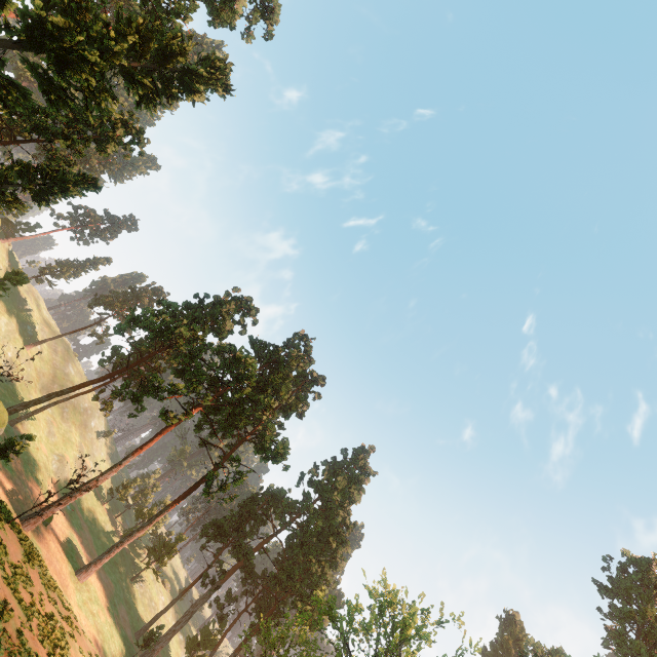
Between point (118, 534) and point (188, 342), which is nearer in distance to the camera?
point (188, 342)

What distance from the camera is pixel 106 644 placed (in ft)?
101

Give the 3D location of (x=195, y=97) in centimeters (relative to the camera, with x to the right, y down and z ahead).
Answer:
(-1401, -2440, 3462)

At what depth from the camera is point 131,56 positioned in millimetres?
32500

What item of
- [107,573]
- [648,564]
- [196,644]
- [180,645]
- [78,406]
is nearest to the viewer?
[107,573]

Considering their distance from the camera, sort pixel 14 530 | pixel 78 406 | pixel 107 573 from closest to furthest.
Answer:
pixel 14 530, pixel 107 573, pixel 78 406

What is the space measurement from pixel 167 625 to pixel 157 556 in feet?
42.7

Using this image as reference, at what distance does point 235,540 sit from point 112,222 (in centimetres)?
6928

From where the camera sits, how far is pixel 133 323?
3434 cm

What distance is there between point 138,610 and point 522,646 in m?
60.2

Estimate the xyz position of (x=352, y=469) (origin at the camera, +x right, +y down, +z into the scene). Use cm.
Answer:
(444, 2596, 6041)

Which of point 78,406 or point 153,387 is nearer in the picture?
point 153,387

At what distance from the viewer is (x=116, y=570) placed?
46094mm

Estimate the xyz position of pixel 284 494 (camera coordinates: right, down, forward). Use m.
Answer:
(-7.82, 29.71, 58.88)

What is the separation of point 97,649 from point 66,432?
3975 cm

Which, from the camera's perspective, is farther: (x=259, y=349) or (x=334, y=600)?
(x=259, y=349)

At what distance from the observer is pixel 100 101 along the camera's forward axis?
30.9 m

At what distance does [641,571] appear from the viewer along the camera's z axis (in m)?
50.7

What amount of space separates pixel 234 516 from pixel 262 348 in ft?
89.0

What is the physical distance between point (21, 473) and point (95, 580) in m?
14.4

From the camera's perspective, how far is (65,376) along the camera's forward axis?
65.9 metres

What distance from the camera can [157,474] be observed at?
7400cm

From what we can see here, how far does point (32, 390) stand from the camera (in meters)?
51.8
